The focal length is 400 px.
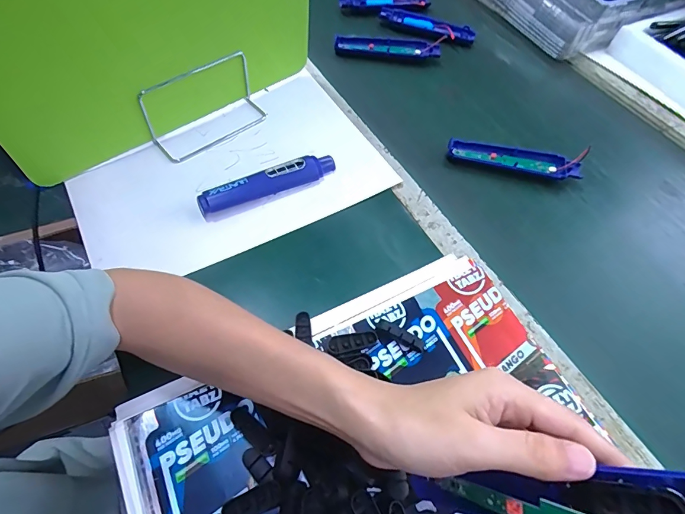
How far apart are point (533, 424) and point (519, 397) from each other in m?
0.016

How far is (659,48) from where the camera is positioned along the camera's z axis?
0.657m

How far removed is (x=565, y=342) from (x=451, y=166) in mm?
286

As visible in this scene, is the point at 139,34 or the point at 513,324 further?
the point at 513,324

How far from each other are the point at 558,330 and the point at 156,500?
1.671 feet

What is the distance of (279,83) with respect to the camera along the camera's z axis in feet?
1.909

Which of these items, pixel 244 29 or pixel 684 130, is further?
pixel 684 130

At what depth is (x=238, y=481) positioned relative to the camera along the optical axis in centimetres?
31.7

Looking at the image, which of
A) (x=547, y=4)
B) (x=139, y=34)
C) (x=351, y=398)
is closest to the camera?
(x=351, y=398)

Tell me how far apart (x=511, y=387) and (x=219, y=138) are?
45.4 cm

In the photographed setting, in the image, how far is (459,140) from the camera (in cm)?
55.4

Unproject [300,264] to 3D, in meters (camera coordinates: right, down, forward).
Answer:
(-0.047, 0.008, 0.437)

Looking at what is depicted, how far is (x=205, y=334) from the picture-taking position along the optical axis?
0.930 ft

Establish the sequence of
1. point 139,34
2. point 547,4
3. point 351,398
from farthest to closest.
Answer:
point 547,4, point 139,34, point 351,398

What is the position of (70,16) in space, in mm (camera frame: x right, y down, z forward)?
(-187, -165, 261)

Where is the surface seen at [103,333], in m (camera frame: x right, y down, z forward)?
(-0.173, 0.055, 0.278)

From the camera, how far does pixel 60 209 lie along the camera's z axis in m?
1.345

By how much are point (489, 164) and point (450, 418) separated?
41.1 centimetres

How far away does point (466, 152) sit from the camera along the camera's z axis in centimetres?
54.7

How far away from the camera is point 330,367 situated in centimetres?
25.9

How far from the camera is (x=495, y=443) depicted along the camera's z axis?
210 mm

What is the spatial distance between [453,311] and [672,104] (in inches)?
21.47
